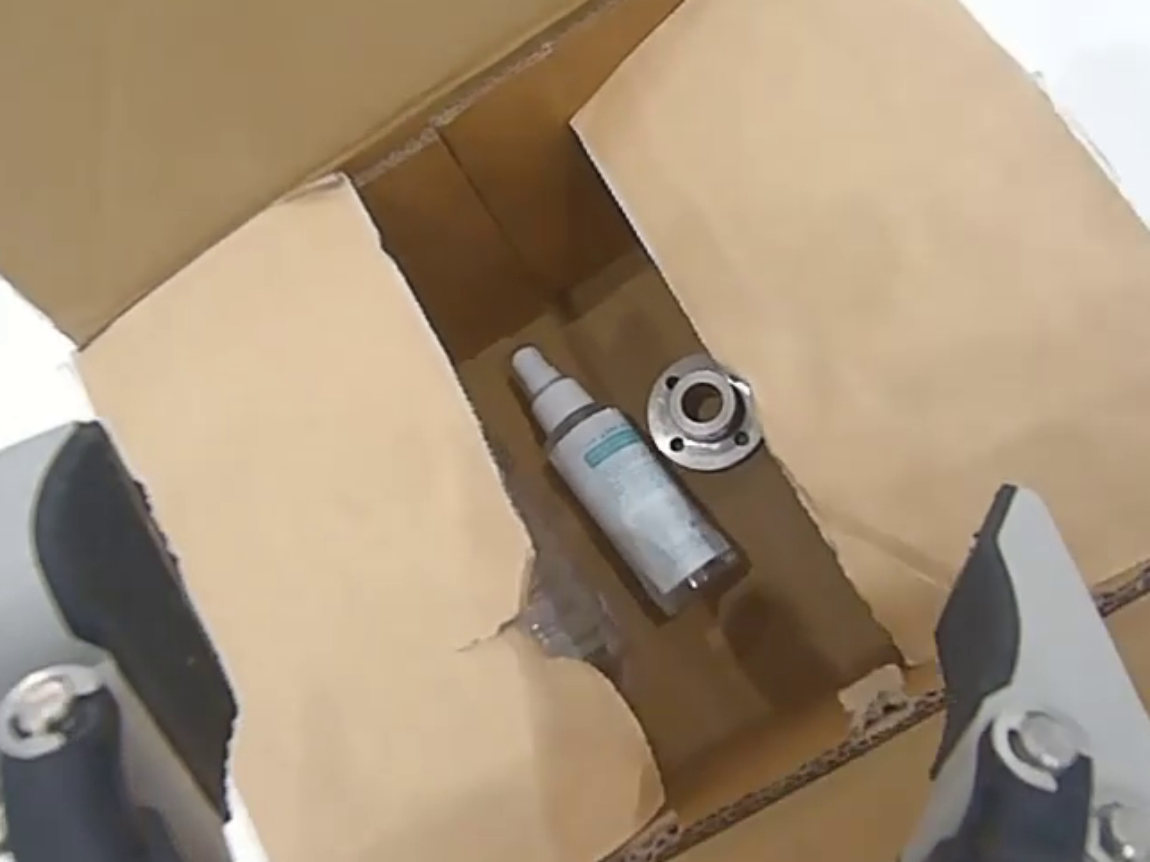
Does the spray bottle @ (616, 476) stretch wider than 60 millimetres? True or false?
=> false
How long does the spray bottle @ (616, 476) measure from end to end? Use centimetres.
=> 14.2
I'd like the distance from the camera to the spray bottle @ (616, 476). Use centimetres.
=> 36.8
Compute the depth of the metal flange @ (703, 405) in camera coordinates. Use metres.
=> 0.392
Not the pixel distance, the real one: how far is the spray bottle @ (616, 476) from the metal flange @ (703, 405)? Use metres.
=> 0.057
